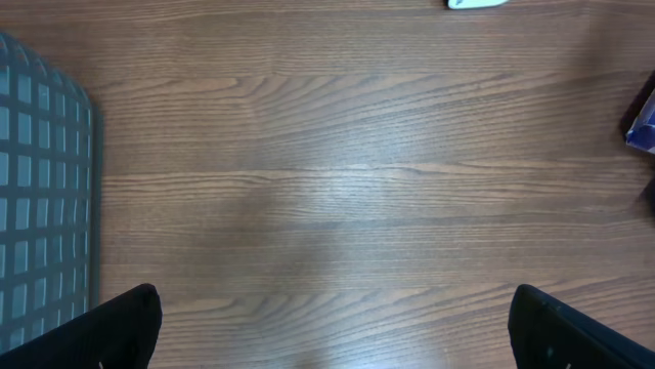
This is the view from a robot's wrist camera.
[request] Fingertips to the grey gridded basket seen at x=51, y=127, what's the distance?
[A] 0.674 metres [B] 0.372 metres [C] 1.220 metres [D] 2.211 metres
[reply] B
